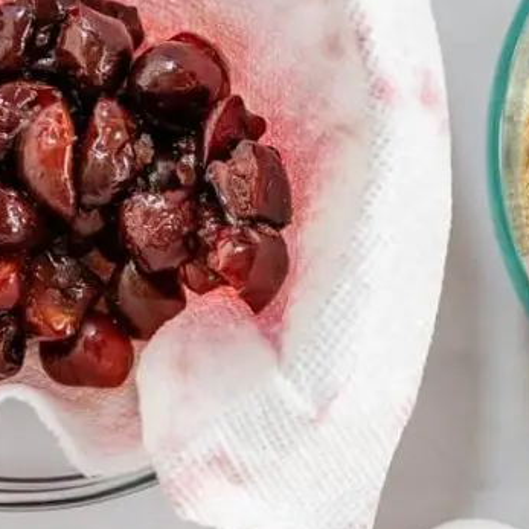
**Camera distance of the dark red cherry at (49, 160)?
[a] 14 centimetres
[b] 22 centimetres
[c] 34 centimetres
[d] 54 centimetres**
d

